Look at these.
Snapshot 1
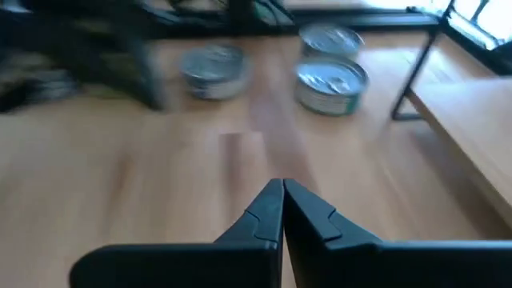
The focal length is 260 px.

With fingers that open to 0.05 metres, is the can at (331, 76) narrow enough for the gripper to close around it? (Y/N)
N
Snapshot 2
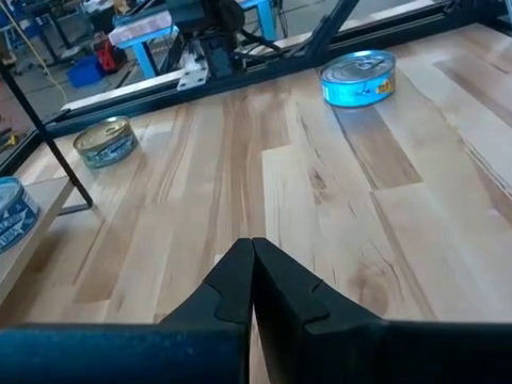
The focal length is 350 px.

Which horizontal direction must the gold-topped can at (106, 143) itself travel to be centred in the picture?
right
